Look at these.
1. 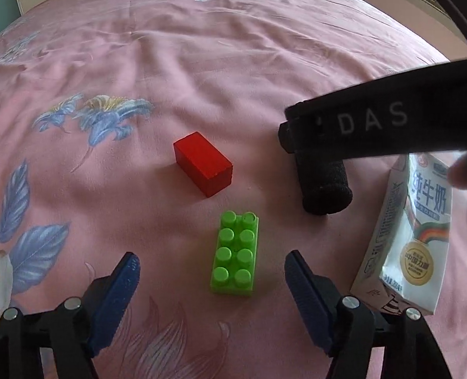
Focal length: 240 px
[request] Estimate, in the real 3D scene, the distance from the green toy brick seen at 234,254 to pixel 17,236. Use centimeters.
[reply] 16.5
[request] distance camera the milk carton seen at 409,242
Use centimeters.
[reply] 10.7
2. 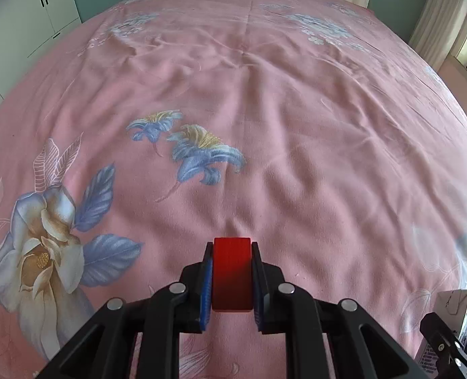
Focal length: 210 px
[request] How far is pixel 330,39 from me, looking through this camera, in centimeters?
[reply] 37.2
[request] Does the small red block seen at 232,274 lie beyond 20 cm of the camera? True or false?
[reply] False
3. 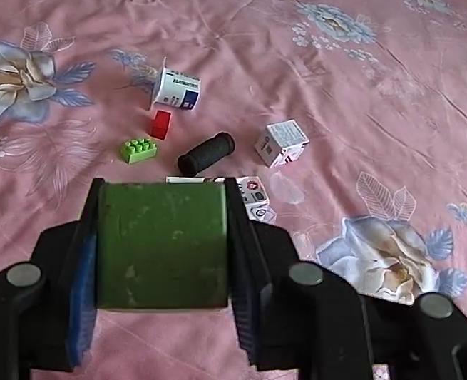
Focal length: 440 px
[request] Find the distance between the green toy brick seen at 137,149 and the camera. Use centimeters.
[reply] 55.8
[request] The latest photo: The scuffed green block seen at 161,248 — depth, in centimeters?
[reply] 9.9
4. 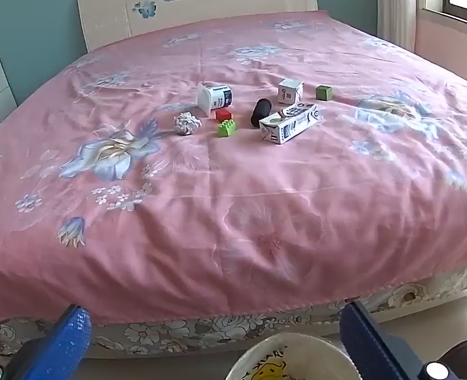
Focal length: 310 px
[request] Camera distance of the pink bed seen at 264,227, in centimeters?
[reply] 42.4
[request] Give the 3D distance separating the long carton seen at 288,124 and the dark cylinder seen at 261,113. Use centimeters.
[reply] 9.3
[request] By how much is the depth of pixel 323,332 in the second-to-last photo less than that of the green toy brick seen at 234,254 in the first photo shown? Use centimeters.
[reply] 5.0
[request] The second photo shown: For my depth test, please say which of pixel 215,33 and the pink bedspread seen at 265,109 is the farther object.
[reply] pixel 215,33
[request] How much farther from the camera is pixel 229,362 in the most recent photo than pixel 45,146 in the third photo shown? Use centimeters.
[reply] 24.1
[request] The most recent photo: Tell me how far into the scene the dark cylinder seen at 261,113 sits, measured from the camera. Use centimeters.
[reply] 62.2
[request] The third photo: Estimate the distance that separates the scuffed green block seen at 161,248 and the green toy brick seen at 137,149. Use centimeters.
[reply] 47.6
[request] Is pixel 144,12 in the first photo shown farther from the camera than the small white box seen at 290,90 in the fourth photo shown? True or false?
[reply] False
